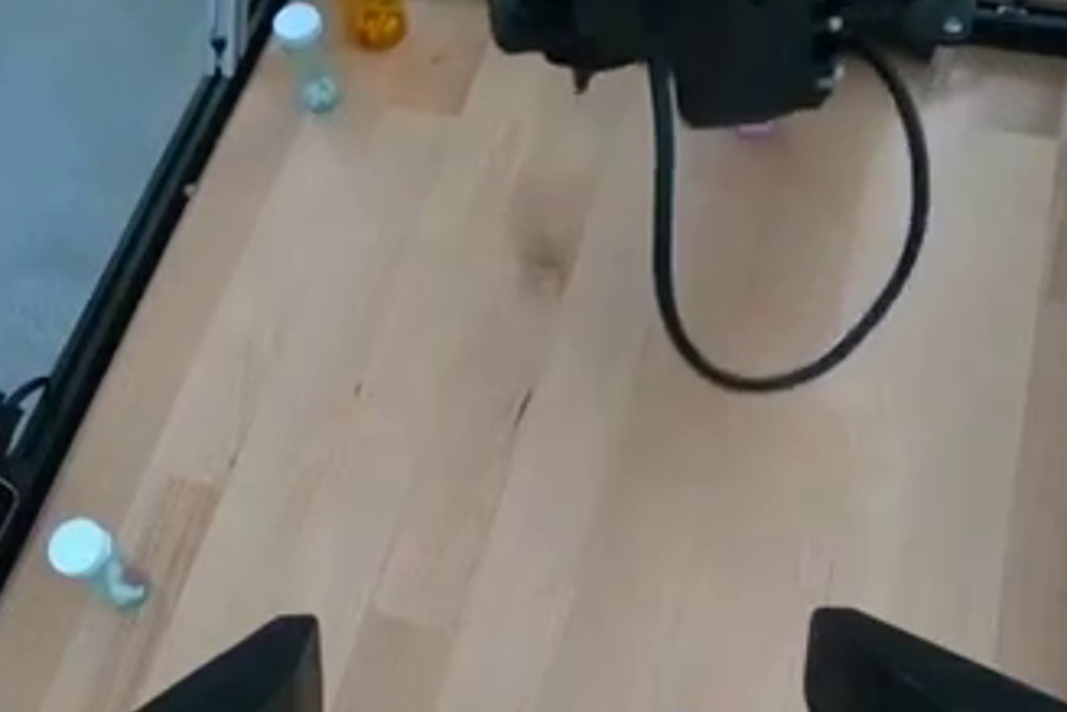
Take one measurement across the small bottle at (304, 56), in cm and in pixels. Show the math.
Physical span ~ 6.3 cm
Opposite edges: (291, 3), (318, 111)
Span in the image = sqrt((318 - 291)**2 + (111 - 3)**2) = 111 px
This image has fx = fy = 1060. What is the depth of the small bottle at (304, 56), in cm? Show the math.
Depth = focal length * physical span / span in the image = 1060 * 6.3 / 111 = 60.2 cm
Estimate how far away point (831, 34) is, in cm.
40.3
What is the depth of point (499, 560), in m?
0.512
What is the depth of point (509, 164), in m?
0.607
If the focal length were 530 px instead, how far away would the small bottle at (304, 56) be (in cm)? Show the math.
Depth = focal length * physical span / span in the image = 530 * 6.3 / 111 = 30.1 cm
